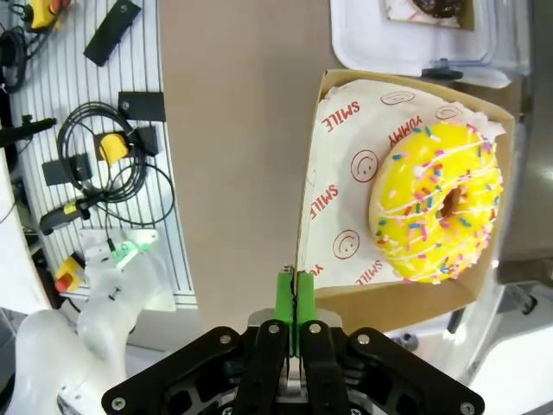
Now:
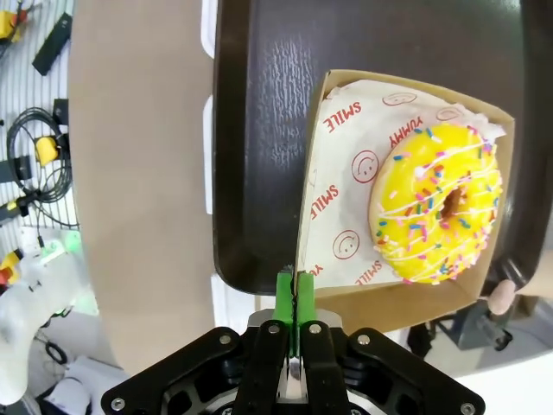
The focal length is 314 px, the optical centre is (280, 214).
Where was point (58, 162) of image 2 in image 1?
[126, 160]
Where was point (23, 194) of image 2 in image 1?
[83, 195]
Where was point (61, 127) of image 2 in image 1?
[130, 122]
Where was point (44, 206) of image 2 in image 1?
[110, 206]
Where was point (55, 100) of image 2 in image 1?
[119, 93]
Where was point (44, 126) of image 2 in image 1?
[105, 121]
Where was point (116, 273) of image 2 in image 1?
[224, 274]
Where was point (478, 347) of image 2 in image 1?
[507, 311]
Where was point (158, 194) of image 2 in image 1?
[279, 196]
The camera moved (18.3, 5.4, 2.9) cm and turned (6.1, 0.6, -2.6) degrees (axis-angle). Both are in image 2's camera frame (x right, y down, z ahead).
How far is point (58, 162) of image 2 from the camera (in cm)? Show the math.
Same point in image 1: (126, 160)
Lens distortion: too large to triangulate
Depth: about 59.8 cm
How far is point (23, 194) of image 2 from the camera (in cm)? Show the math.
Same point in image 1: (83, 195)
Lens distortion: too large to triangulate
Depth: about 62.3 cm
